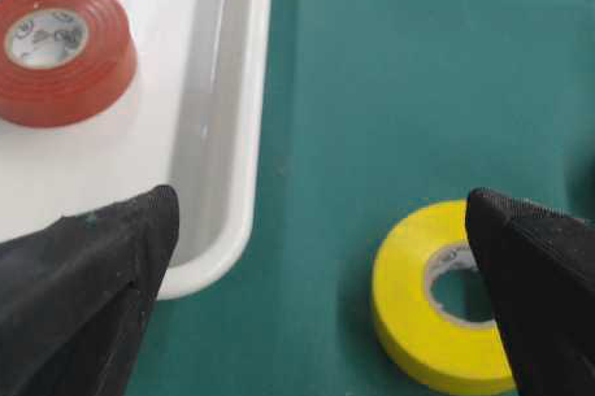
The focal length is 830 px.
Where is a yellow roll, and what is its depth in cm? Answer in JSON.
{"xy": [416, 308], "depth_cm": 30.5}
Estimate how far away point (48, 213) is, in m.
0.347
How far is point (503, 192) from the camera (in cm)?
35.7
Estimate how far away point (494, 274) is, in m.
0.150
